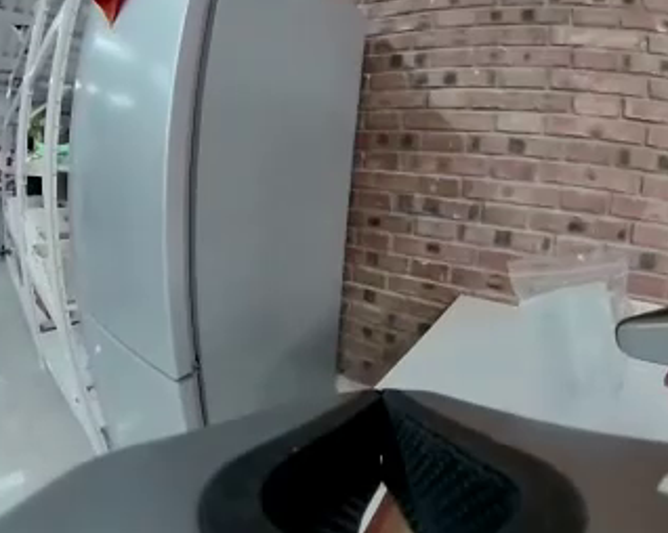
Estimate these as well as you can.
**Kindly provide the distance between pixel (307, 183) and pixel (282, 202).
a) 0.049 metres
b) 0.093 metres**
b) 0.093 metres

**Find the distance between pixel (450, 131) and the camera.
a) 0.384 metres
b) 1.437 metres
c) 0.198 metres
d) 0.742 metres**
d) 0.742 metres

**Depth to pixel (503, 80), please.
a) 0.921 metres
b) 1.900 metres
c) 0.642 metres
d) 1.323 metres**
c) 0.642 metres

**How far is pixel (95, 150) from me, looking through this camera?
a) 0.312 metres
b) 0.527 metres**
b) 0.527 metres

**Order pixel (473, 271) and pixel (204, 357) by distance to the camera: which is closest?
a) pixel (204, 357)
b) pixel (473, 271)**
a) pixel (204, 357)

